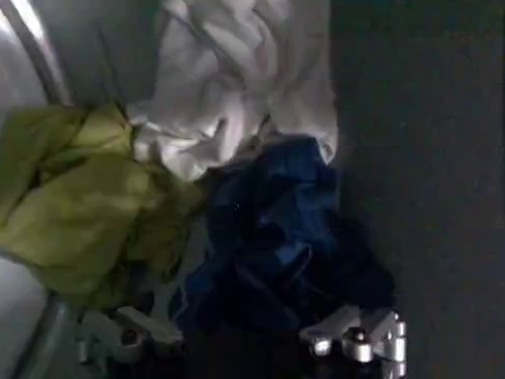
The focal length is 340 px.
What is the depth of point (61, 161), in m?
0.40
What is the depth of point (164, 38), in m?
0.32
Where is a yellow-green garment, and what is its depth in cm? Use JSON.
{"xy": [92, 209], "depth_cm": 38.1}
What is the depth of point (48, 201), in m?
0.38
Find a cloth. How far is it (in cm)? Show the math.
Position in the image: (270, 53)
Edge pixels: (155, 90), (331, 90)
Span in the image = 331 − 155 = 176 px
True span ≈ 16.8 cm
Distance = focal length × true span ÷ span in the image = 340 × 16.8 ÷ 176 = 32.5 cm
